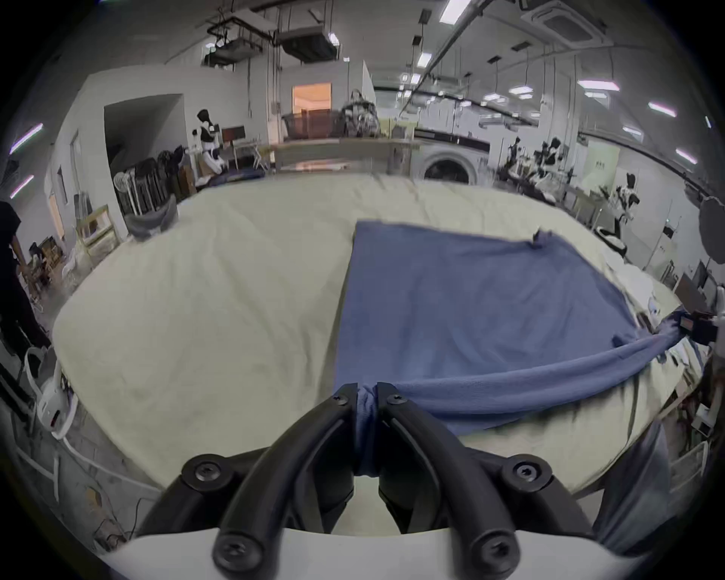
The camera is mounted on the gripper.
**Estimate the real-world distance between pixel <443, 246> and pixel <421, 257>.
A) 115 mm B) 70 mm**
B

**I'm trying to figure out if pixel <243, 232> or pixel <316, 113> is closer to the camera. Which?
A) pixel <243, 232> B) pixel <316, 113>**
A

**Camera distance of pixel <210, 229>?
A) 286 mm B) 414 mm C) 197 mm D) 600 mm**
B

